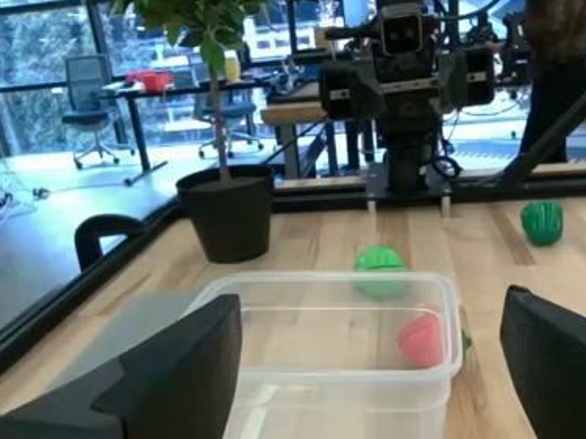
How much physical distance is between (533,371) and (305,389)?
0.192 meters

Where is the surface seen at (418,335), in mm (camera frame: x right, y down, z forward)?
(89, 83, 356)

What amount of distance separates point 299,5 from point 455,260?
353.9cm

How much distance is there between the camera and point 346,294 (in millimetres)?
367

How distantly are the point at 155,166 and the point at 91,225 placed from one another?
12.727 ft

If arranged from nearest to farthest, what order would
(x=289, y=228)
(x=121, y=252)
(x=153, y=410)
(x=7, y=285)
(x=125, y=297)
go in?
(x=153, y=410) < (x=125, y=297) < (x=121, y=252) < (x=289, y=228) < (x=7, y=285)

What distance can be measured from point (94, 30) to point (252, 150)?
184.0 centimetres

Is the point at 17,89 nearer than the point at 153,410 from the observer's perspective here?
No

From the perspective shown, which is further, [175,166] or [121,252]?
[175,166]

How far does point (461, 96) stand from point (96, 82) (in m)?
4.372

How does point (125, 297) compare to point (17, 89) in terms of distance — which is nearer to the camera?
point (125, 297)

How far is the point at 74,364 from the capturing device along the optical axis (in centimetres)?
43.4

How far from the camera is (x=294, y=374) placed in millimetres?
261

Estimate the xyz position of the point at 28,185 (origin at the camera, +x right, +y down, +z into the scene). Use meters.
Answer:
(-2.261, -0.294, 4.458)

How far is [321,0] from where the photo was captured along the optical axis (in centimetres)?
366.7

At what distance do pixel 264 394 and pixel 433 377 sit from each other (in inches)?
3.56

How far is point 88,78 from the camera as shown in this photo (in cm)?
436.4

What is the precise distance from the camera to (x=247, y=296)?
383mm

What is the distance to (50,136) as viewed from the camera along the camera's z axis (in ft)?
15.045

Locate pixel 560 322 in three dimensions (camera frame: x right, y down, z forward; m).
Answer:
(0.046, 0.018, 0.083)

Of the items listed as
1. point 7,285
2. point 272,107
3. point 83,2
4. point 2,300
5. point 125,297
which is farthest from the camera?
point 83,2

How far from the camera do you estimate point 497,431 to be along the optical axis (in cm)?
31.6

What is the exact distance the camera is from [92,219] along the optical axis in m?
0.722
